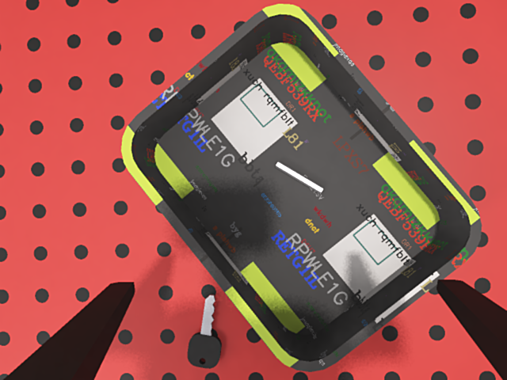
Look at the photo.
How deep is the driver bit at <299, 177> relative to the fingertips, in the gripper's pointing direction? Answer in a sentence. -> Along the tool axis, the driver bit at <299, 177> sits beyond the tool tip by 4.5 inches.
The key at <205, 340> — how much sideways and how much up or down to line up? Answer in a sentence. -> The horizontal and vertical correction to target the key at <205, 340> is 1.6 inches to the left and 3.7 inches down.
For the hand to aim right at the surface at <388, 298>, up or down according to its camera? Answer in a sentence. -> From the wrist cam's viewpoint, getting the tool on the surface at <388, 298> means going down.
